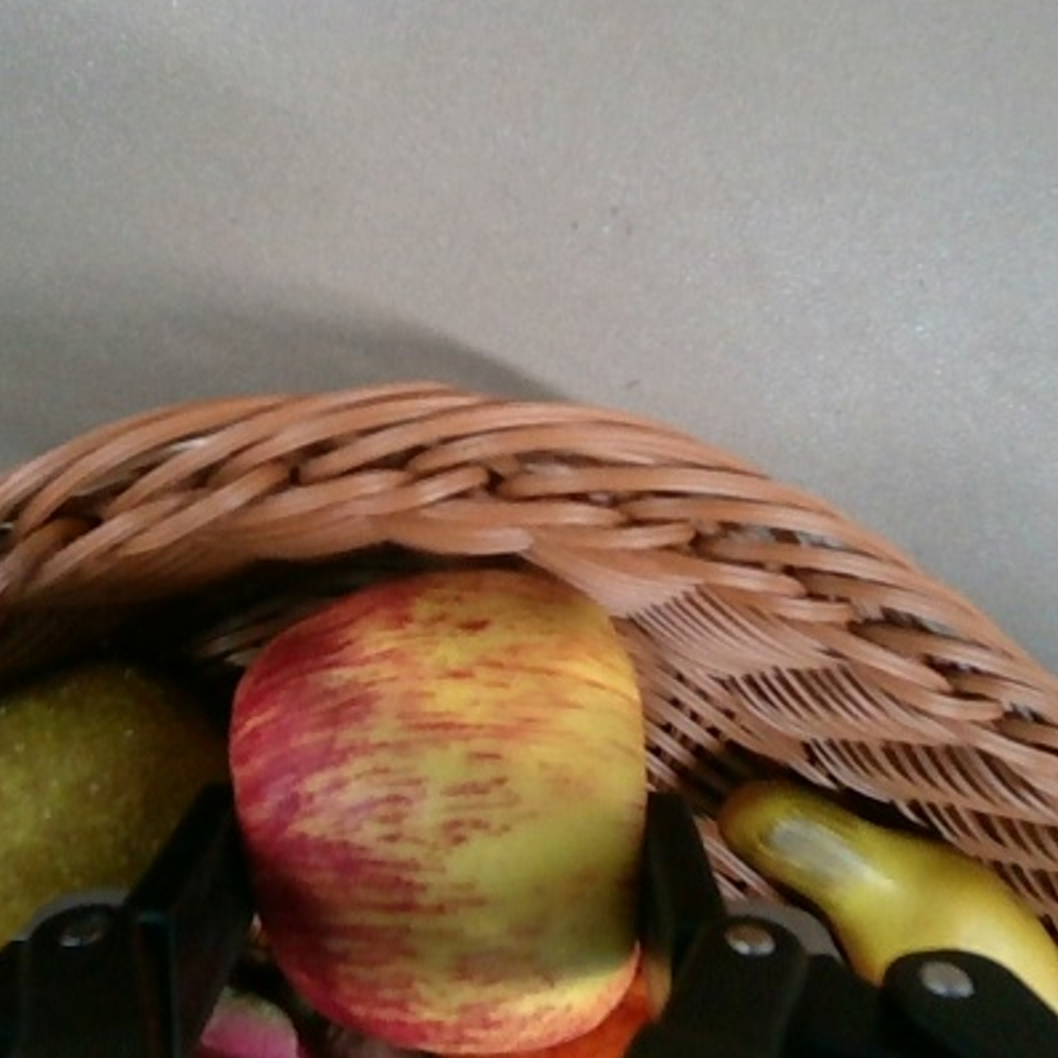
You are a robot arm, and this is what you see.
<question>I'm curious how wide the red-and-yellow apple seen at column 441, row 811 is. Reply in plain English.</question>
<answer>About 5.2 cm.</answer>
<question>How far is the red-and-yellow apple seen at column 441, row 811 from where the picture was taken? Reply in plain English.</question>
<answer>Depth: 12.1 cm.</answer>
